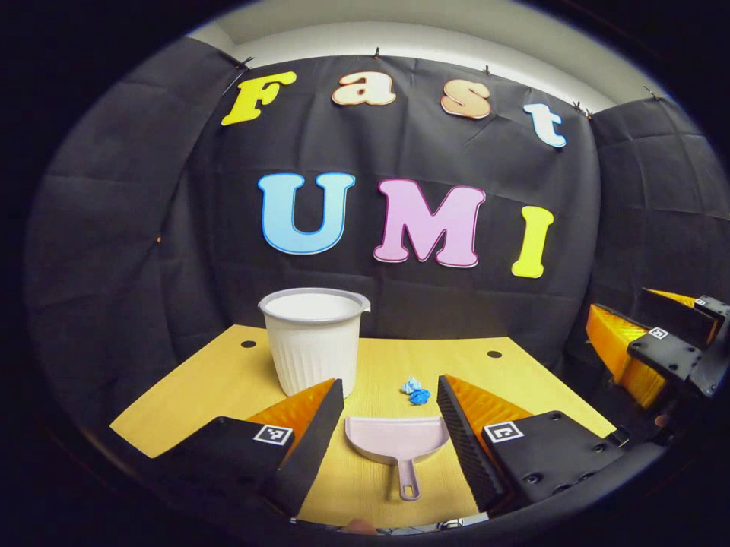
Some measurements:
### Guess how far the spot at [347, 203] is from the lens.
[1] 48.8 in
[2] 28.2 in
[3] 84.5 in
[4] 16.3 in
2

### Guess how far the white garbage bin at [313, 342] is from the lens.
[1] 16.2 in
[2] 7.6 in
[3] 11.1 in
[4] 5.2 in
1

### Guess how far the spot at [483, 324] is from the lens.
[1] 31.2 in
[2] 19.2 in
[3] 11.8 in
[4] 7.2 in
1

